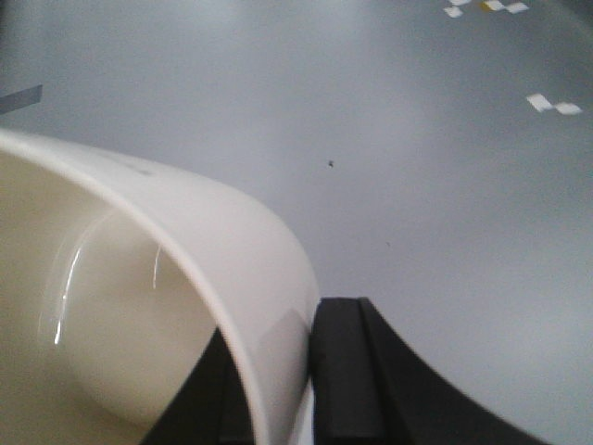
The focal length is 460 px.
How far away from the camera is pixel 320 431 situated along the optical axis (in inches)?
3.23

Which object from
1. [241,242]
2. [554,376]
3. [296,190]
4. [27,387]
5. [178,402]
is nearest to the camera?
[178,402]

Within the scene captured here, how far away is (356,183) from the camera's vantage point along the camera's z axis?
1337 millimetres

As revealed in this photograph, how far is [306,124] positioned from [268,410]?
1.42 m

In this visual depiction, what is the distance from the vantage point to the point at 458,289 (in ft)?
3.75

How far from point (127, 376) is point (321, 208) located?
1.16 metres

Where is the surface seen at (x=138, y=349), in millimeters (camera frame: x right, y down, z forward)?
(-58, 52, 169)

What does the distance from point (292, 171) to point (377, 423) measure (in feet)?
4.30

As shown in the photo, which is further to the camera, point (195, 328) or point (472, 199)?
point (472, 199)

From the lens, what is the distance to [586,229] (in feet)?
3.98

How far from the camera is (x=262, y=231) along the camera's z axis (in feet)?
0.43

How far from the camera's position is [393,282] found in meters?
1.18

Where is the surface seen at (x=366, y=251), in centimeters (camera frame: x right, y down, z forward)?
(18.9, 11.9, 123.1)

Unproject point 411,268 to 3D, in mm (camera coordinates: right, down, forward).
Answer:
(300, 158, 1189)

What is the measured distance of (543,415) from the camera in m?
0.98

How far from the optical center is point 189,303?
175 millimetres

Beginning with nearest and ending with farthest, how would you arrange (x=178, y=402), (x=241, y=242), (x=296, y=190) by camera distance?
(x=178, y=402), (x=241, y=242), (x=296, y=190)

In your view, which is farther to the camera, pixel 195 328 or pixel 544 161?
pixel 544 161

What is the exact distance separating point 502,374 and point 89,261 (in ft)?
3.52

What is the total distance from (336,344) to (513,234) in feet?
4.04

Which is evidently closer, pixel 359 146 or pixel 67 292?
pixel 67 292

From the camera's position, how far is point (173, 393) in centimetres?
16.6

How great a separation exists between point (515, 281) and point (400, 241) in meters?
0.29
